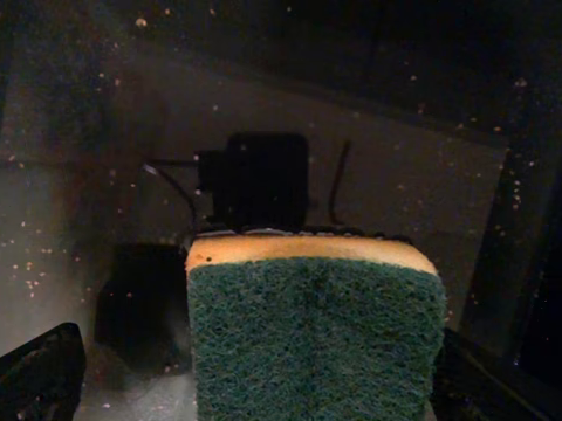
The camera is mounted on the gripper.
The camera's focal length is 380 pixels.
> To aim at the sponge at (317, 308), where should the TCP go, across and up or down in centimetres? A rough figure will do. Return JSON. Use signs: + is right and up.
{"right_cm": 2, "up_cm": 2}
